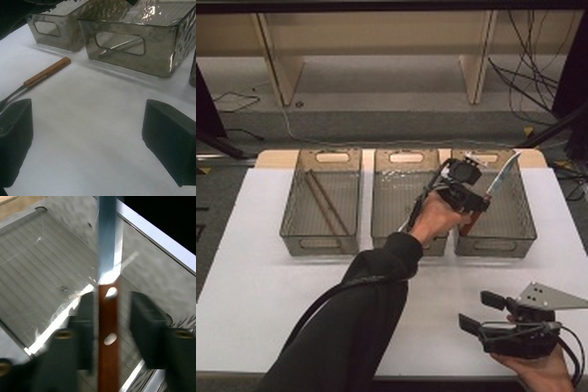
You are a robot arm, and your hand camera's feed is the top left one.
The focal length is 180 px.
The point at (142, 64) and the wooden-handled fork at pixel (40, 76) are 17.0 cm apart.
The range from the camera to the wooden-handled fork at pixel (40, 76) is 30.6 cm.
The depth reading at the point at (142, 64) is 26.5 cm.
